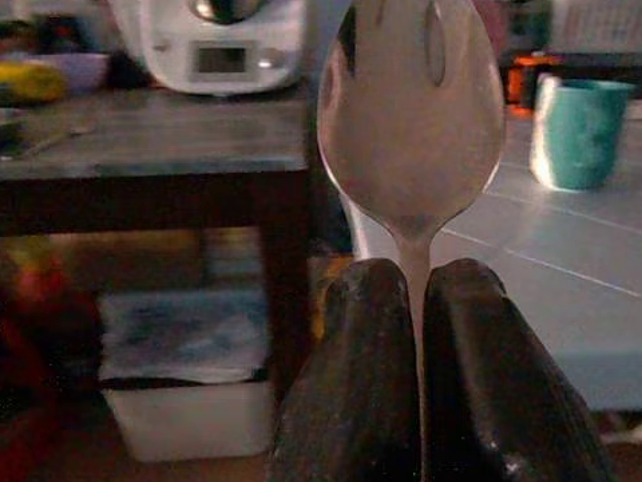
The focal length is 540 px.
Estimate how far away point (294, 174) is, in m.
0.642
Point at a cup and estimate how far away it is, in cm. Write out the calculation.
Pixel: (579, 113)
Edges: (534, 130), (618, 139)
Span in pixels = sqrt((618 - 534)^2 + (139 - 130)^2) = 84 px
Real span ≈ 7.6 cm
Distance from the camera = focal length * real span / span in pixels = 540 * 7.6 / 84 = 48.9 cm
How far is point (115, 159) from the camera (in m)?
0.630
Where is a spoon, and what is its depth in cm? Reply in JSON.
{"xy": [411, 102], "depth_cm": 11.7}
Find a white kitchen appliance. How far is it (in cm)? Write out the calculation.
Pixel: (205, 46)
Edges: (141, 26), (308, 26)
Span in pixels = 308 - 141 = 167 px
Real span ≈ 29.2 cm
Distance from the camera = focal length * real span / span in pixels = 540 * 29.2 / 167 = 94.4 cm
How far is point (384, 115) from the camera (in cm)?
11.8
